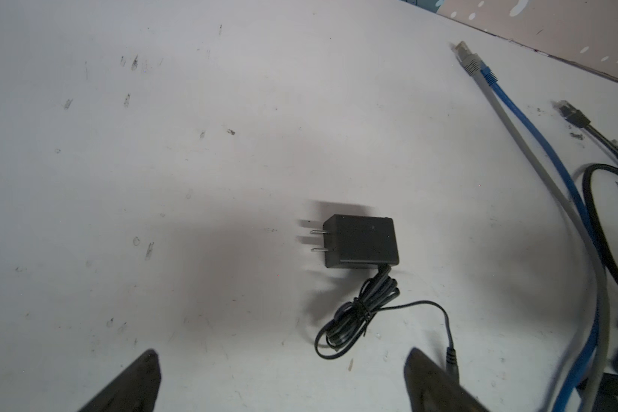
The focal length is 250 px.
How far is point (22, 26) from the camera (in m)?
0.20
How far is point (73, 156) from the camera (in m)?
0.18
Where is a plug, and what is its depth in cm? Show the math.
Position in the image: (361, 243)
Edges: (324, 241), (396, 241)
Span in pixels = 396 - 324 = 72 px
Real span ≈ 5.4 cm
Distance from the camera = focal length × real span / span in pixels = 250 × 5.4 / 72 = 18.8 cm
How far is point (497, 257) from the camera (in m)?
0.24
